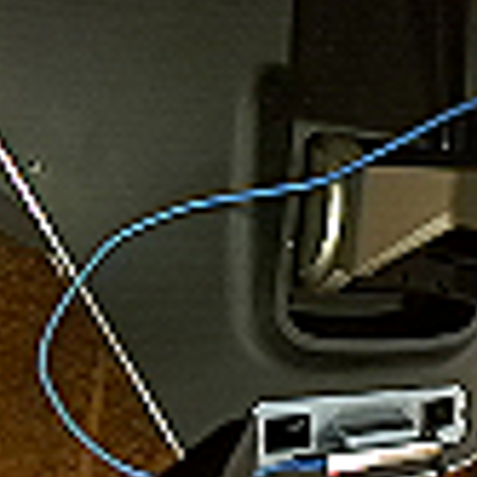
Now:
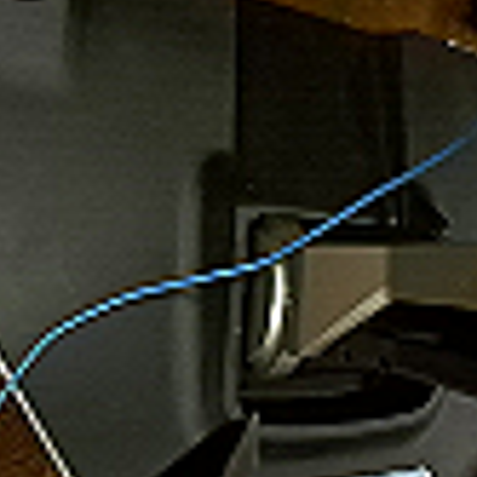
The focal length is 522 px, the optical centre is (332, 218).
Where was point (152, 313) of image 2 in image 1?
[208, 224]
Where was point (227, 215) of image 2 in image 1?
[284, 132]
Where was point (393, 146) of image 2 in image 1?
[452, 68]
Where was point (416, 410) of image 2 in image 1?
[457, 334]
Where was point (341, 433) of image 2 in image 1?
[385, 350]
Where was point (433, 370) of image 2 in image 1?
out of view
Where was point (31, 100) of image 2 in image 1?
[89, 1]
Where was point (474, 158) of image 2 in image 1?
out of view
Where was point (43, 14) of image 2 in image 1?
out of view
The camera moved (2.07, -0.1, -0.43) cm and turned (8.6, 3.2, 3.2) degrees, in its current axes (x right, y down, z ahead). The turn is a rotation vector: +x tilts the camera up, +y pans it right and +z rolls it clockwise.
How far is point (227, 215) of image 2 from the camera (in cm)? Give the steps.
In image 1: (284, 132)
Lens distortion: small
With the camera's turn undone = (284, 132) rotated by (-8.6, -3.2, -3.2) degrees = (253, 214)
Disparity in x = 253 - 227 = 26 px
Pixels from centre = 253 - 332 = -79 px
Depth = (focal length * move right - pixels from centre * move ahead) / disparity = (522 * 2.07 - (-79) * (-0.43)) / 26 = (1080.54 - 33.97) / 26 = 1046.57 / 26 = 40.3 cm
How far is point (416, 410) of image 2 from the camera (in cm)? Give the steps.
In image 1: (457, 334)
Lens distortion: small
With the camera's turn undone = (457, 334) rotated by (-8.6, -3.2, -3.2) degrees = (440, 411)
Disparity in x = 440 - 416 = 24 px
Pixels from centre = 440 - 332 = 108 px
Depth = (focal length * move right - pixels from centre * move ahead) / disparity = (522 * 2.07 - 108 * (-0.43)) / 24 = (1080.54 - (-46.44)) / 24 = 1126.98 / 24 = 47.0 cm
